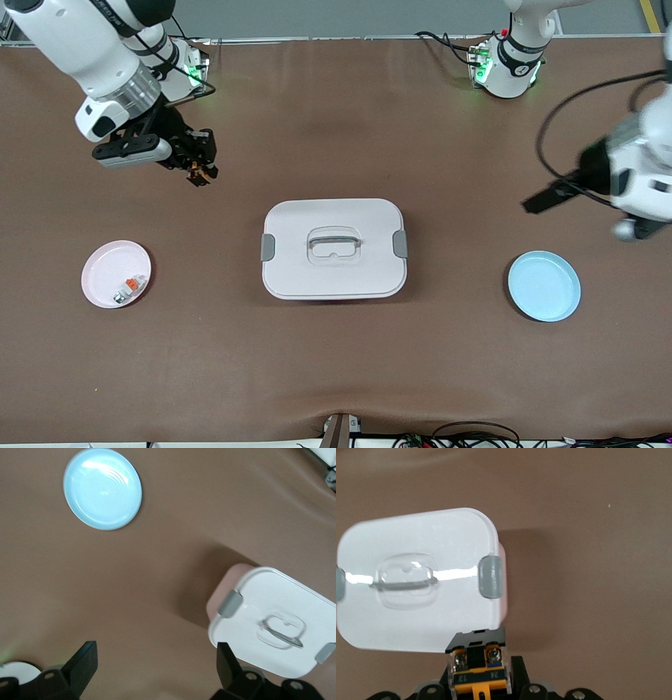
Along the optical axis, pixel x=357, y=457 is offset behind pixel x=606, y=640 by 21.2 cm.
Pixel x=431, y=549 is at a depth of 42.8 cm.
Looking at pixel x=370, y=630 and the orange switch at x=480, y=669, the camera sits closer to the orange switch at x=480, y=669.
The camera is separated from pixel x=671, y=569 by 45.6 cm.
